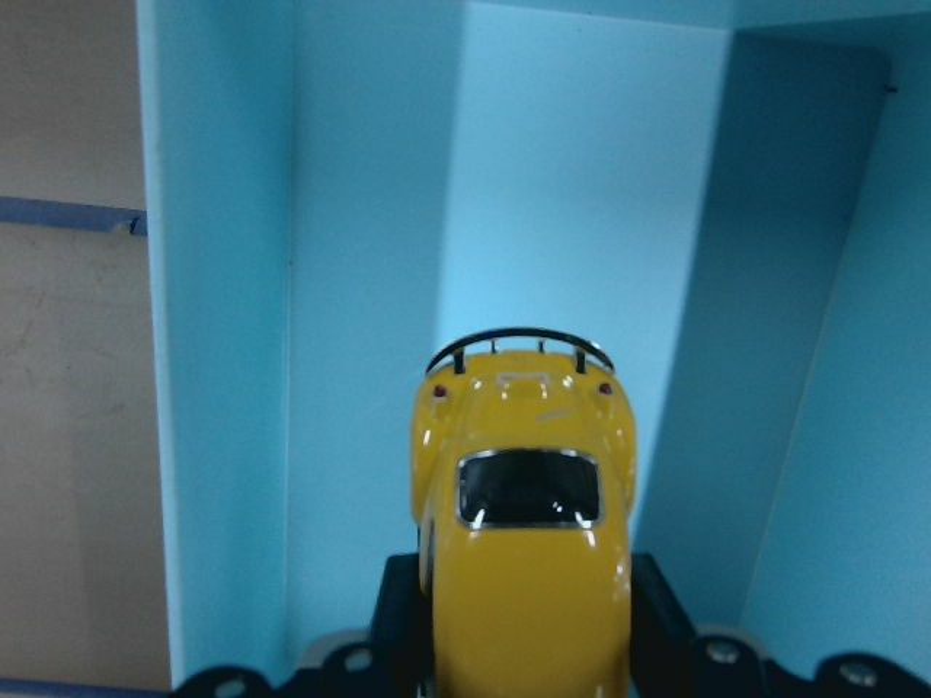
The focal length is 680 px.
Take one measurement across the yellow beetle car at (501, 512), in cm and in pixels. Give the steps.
Real span ≈ 4.5 cm
Edges: (412, 512), (629, 512)
Span in the image = 629 - 412 = 217 px
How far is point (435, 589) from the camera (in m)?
0.123
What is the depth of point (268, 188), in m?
0.234
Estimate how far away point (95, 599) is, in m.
0.319
